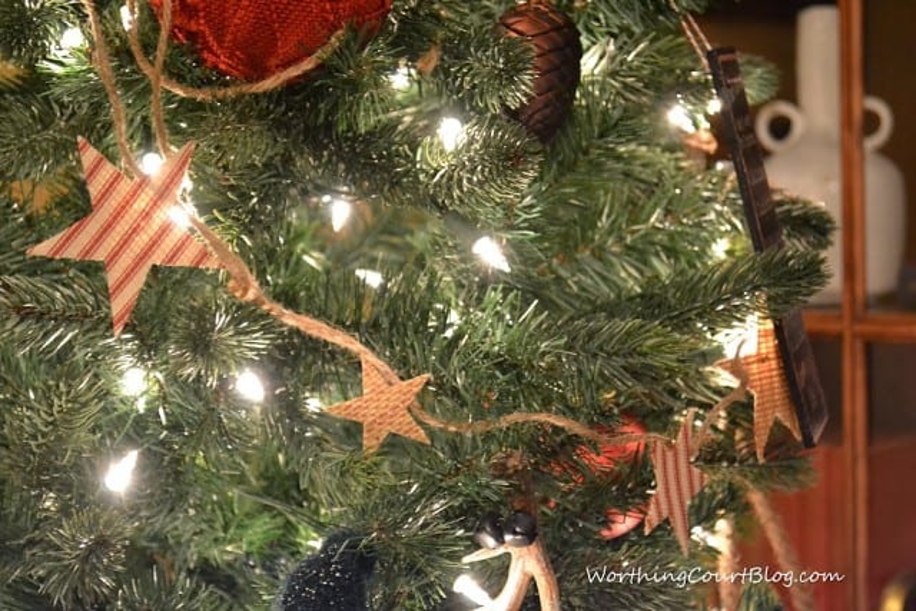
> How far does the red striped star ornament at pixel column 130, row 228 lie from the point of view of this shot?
78.7 cm.
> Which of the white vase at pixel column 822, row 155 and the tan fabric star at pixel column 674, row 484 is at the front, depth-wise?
The tan fabric star.
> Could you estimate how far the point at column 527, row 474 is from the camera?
88.1 cm.
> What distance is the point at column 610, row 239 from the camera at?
103.8 cm.
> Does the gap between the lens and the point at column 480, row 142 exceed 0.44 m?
Yes.
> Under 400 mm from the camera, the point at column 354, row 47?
No.
